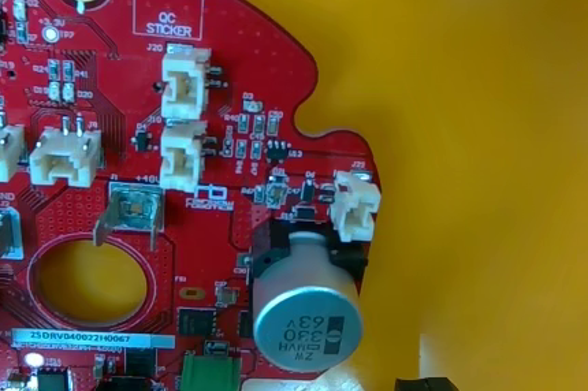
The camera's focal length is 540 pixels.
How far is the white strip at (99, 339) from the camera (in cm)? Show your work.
Actual size: about 2.8 cm
Edge pixels: (12, 337), (174, 342)
Apparent size = sqrt((174 - 12)^2 + (342 - 337)^2) = 162 px
Depth = focal length * actual size / apparent size = 540 * 2.8 / 162 = 9.3 cm
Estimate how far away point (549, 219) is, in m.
0.10
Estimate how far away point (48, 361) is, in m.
0.10
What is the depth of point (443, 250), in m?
0.10
